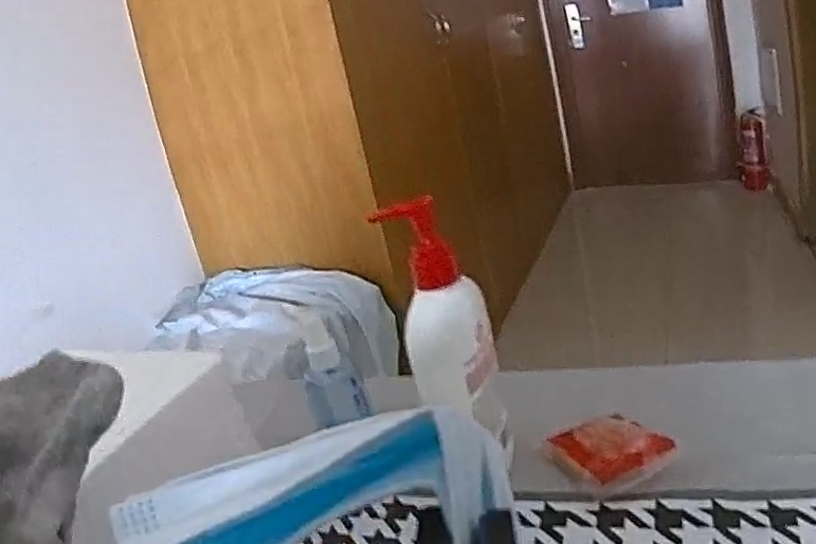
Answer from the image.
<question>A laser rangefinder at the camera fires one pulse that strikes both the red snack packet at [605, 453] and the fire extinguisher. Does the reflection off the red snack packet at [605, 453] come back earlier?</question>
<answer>yes</answer>
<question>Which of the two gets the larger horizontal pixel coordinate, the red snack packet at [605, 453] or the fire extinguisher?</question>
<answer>the fire extinguisher</answer>
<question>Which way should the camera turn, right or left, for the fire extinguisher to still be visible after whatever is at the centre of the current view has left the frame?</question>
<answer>right</answer>
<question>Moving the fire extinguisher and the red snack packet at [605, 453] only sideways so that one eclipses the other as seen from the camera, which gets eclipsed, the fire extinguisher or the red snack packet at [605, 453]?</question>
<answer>the fire extinguisher</answer>
